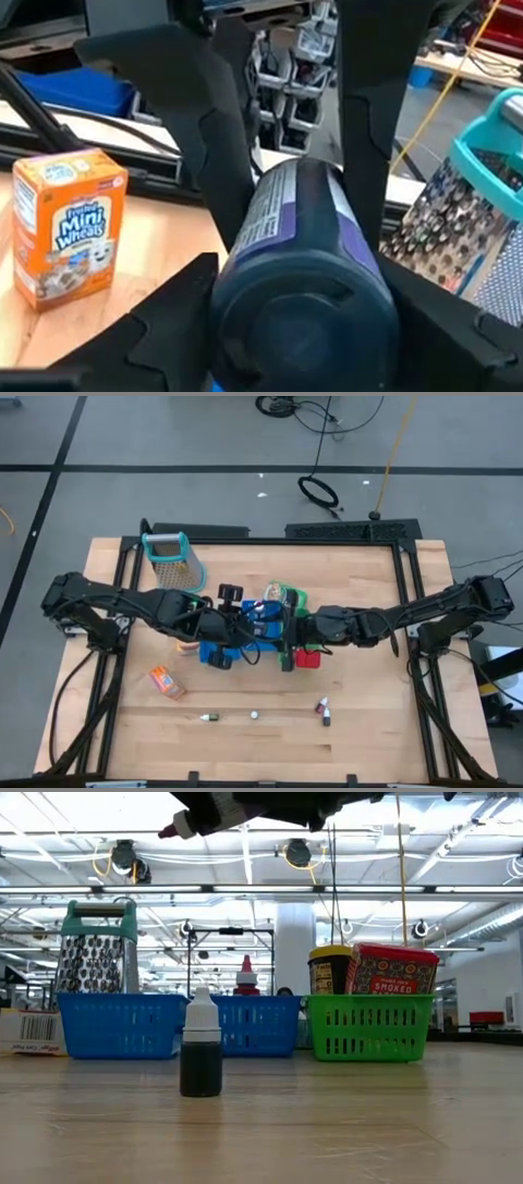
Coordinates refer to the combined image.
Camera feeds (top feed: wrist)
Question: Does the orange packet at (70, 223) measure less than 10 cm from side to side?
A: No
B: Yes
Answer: B: Yes

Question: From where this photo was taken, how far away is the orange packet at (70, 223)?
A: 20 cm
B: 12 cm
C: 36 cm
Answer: C: 36 cm

